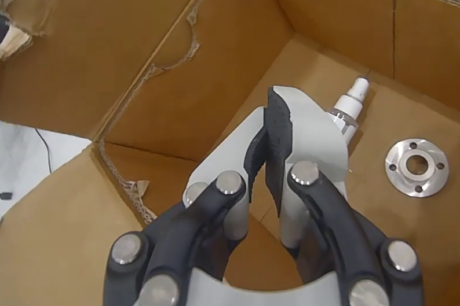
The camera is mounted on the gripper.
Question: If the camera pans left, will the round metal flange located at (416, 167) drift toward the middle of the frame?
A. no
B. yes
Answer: A. no

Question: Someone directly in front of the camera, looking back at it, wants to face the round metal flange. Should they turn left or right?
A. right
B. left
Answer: B. left

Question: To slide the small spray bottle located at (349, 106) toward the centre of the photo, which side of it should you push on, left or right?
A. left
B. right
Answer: B. right

